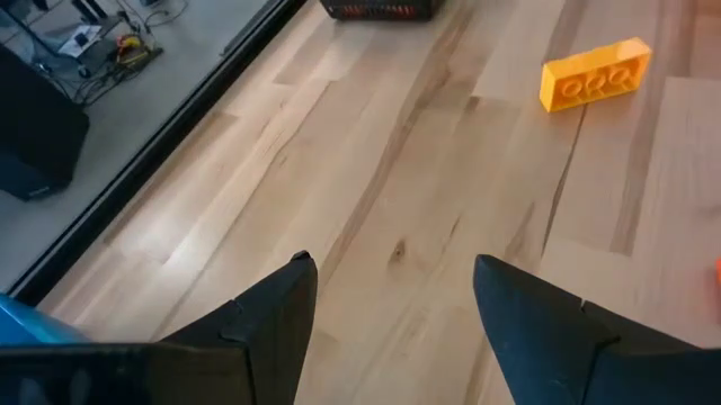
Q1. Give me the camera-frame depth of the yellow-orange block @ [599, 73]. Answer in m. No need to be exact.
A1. 0.25

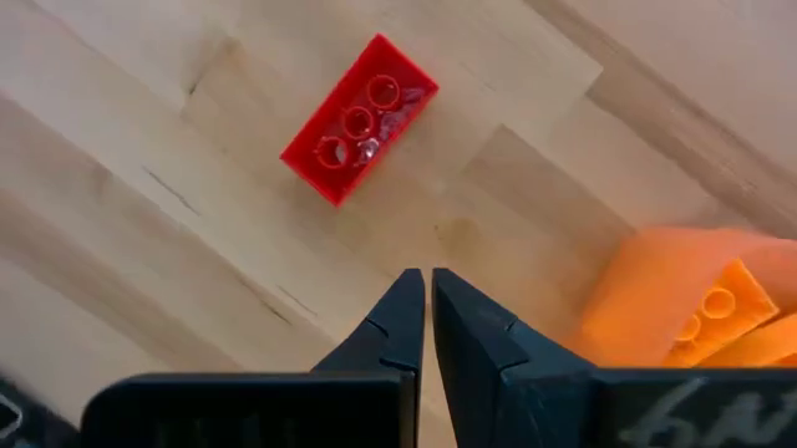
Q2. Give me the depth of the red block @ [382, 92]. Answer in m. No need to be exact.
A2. 0.17

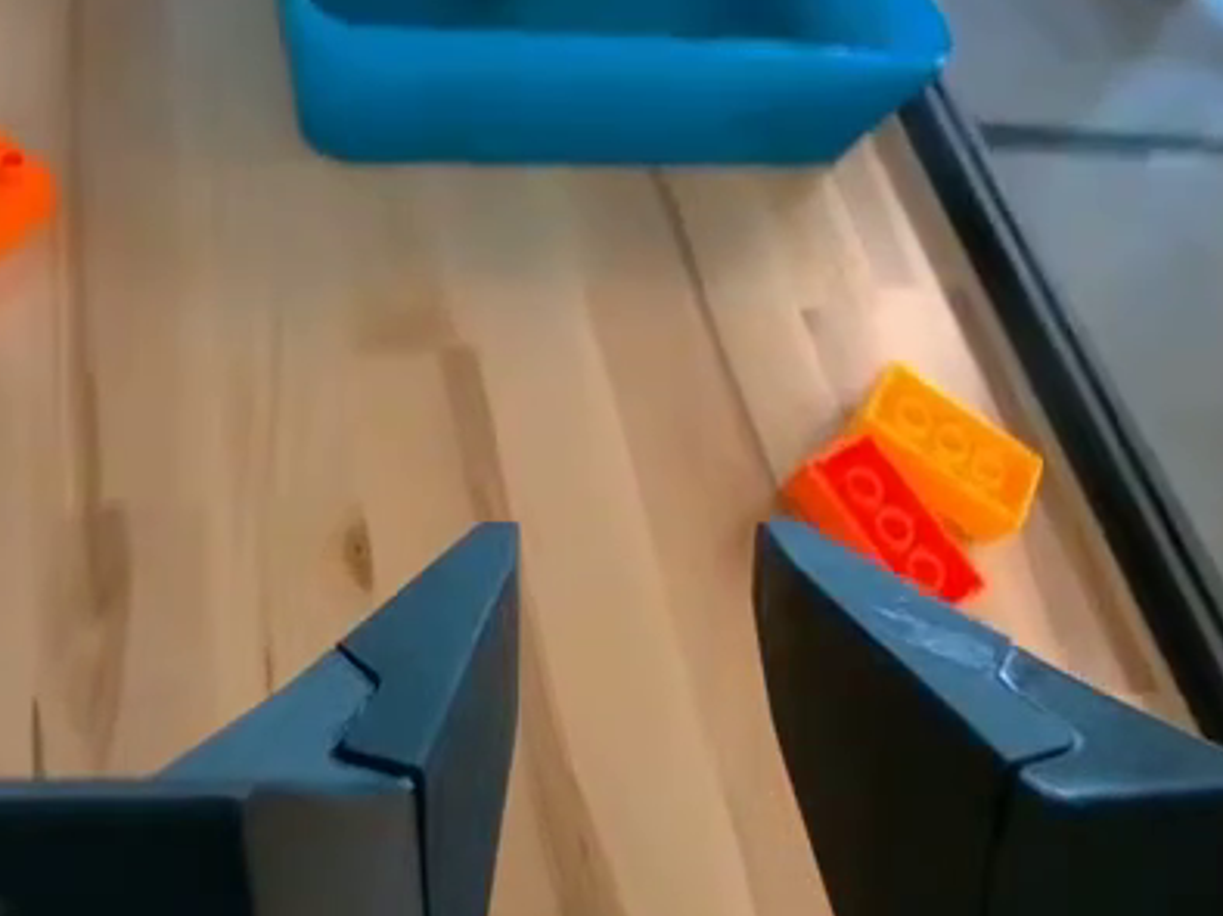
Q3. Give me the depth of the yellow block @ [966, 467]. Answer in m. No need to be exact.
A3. 0.35

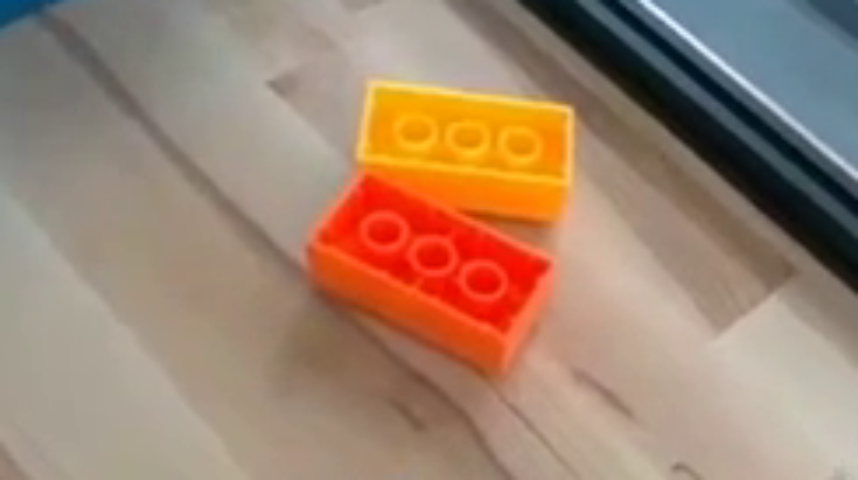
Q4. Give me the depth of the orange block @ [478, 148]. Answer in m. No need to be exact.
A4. 0.35

